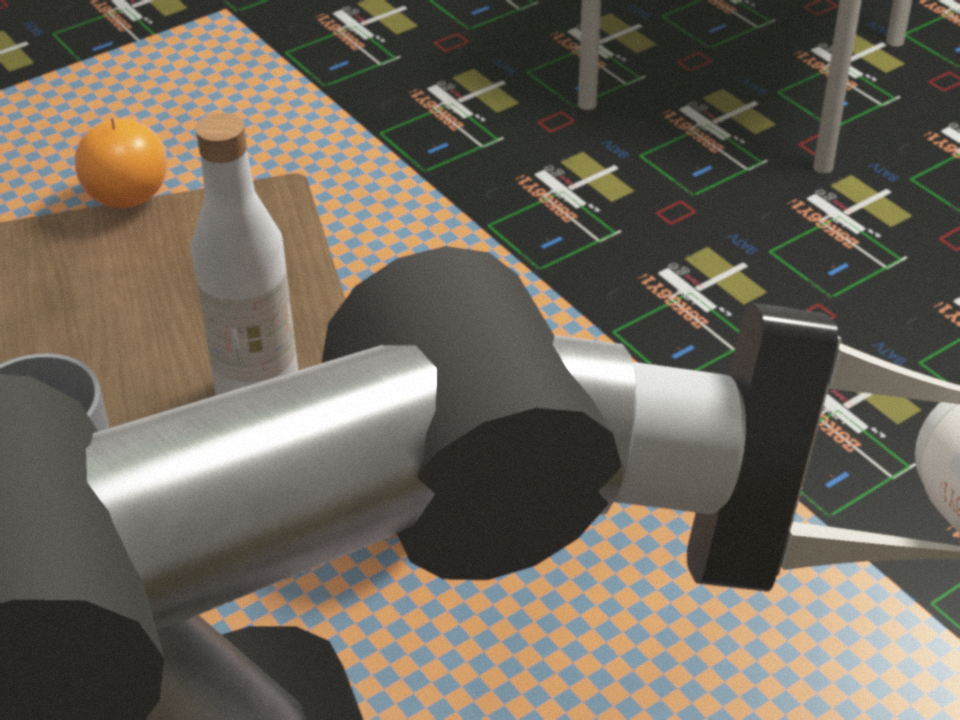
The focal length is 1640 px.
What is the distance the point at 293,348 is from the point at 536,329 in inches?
16.32

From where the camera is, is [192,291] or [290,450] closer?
[290,450]

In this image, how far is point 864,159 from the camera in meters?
2.432

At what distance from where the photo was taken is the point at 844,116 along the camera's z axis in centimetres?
251.3

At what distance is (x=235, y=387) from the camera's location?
112.9 centimetres

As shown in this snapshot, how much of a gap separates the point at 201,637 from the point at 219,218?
0.430 meters

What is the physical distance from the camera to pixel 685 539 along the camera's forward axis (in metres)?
1.068

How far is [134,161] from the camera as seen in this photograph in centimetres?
128.8

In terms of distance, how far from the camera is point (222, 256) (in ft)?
3.452

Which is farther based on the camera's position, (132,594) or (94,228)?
(94,228)

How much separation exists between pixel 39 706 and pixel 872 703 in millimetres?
561

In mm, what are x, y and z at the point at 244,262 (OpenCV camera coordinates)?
(-152, -63, 1054)

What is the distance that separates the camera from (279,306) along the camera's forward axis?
1.095 meters

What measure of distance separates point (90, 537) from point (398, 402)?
0.535 ft

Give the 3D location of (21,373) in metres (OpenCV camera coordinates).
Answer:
(-0.298, 0.009, 1.064)

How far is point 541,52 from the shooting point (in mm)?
2653

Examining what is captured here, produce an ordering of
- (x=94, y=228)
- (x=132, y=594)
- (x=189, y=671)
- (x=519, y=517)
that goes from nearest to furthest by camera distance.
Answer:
(x=132, y=594) < (x=189, y=671) < (x=519, y=517) < (x=94, y=228)
